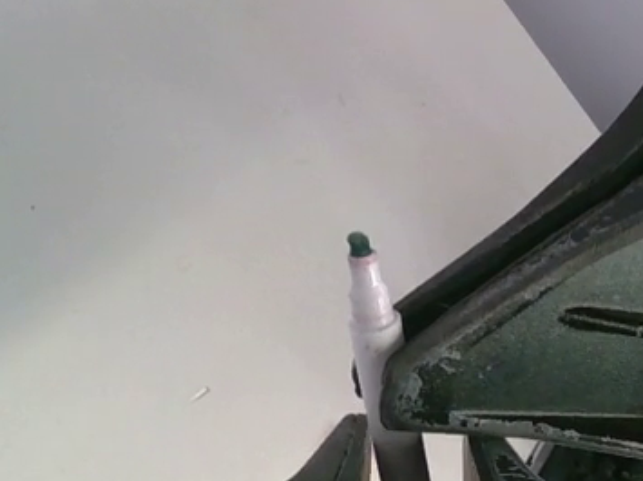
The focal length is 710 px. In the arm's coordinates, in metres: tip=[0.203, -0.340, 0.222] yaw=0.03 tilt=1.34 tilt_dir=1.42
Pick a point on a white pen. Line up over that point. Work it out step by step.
White pen: pixel (377, 333)
Where the gripper would land: (411, 432)
Offset right in the image ≈ -0.027 m
Offset up in the image ≈ 0.006 m
Image right, in the arm's axes = (cos(yaw), sin(yaw)) = (cos(0.03), sin(0.03)) = (1.000, 0.030)
Image up, in the arm's axes = (-sin(yaw), cos(yaw)) = (-0.030, 1.000)
Move = offset right × image right + offset up × image up = -0.027 × (1.000, 0.030) + 0.006 × (-0.030, 1.000) = (-0.027, 0.005) m
New position = tip + move = (0.203, -0.340) + (-0.027, 0.005) = (0.176, -0.335) m
Distance to move = √((-0.027)² + 0.005²) = 0.027 m
Lined up before moving (within 0.02 m)? 0.027 ≥ 0.02, so no
